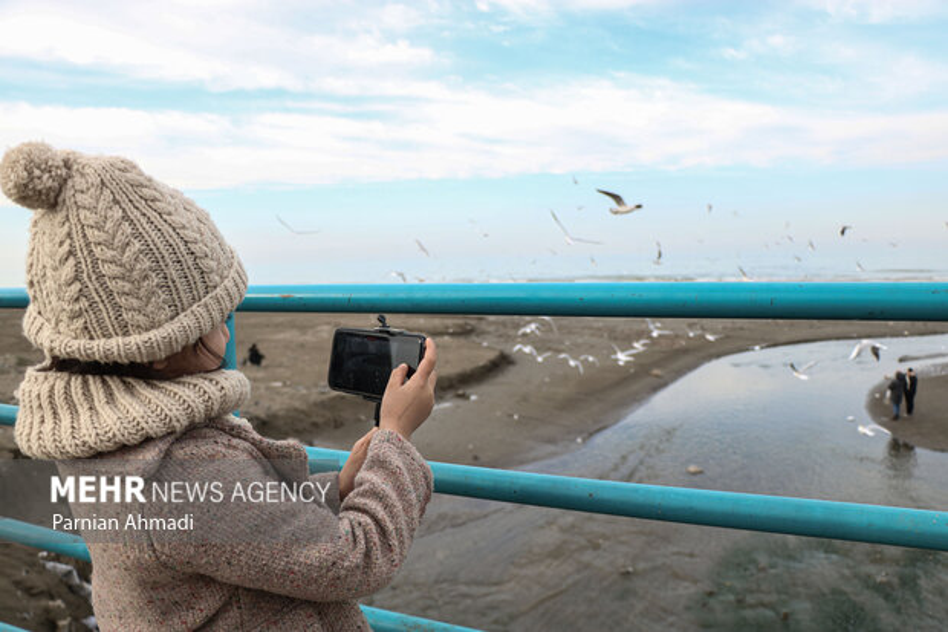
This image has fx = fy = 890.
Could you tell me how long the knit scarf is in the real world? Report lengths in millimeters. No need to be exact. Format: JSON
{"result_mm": 245}

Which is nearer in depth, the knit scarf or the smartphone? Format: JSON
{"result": "knit scarf"}

